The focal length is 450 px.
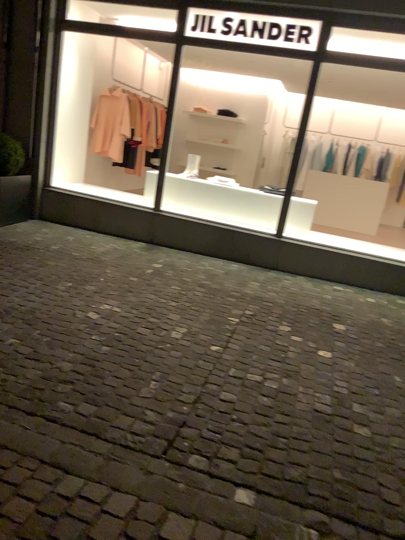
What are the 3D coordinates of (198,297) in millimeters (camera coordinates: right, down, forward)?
(-31, 294, 3926)

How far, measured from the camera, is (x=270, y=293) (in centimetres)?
434

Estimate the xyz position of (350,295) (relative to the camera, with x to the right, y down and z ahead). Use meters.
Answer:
(1.55, 0.33, 4.65)

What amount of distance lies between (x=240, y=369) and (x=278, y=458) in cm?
80

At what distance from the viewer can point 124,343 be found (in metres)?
2.91

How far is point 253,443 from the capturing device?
2.16 m

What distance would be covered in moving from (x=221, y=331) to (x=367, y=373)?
105 cm

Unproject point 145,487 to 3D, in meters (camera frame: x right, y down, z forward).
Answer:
(-0.23, 0.90, 1.79)

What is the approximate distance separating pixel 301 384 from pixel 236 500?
43.5 inches

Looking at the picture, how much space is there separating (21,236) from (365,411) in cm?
397

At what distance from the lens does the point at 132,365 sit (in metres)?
2.67

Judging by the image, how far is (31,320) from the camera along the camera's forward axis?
3021mm

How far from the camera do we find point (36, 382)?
2363mm

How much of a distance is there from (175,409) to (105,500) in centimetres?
68

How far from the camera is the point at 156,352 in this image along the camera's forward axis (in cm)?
287

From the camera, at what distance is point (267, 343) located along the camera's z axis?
3256mm

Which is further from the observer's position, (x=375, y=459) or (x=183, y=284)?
(x=183, y=284)

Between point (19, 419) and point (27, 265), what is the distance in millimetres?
2235

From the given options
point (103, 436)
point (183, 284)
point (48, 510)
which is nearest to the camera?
point (48, 510)

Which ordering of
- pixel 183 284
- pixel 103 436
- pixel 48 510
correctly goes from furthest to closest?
pixel 183 284 → pixel 103 436 → pixel 48 510

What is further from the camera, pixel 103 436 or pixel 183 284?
pixel 183 284

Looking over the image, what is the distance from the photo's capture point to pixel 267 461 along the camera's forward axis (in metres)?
2.05
